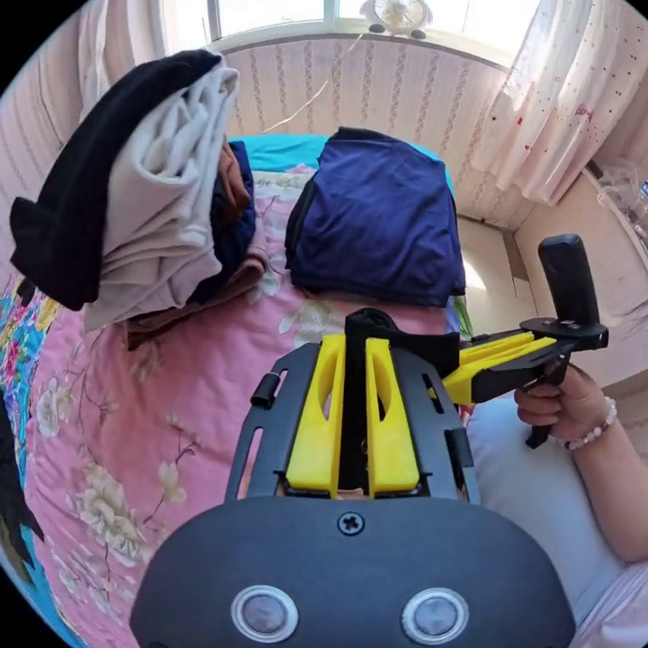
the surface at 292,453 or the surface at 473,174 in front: surface at 292,453
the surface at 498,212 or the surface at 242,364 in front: surface at 242,364
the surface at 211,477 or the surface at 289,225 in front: surface at 211,477
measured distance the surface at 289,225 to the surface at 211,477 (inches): 15.0
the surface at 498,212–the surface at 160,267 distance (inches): 68.3
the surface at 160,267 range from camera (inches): 9.8
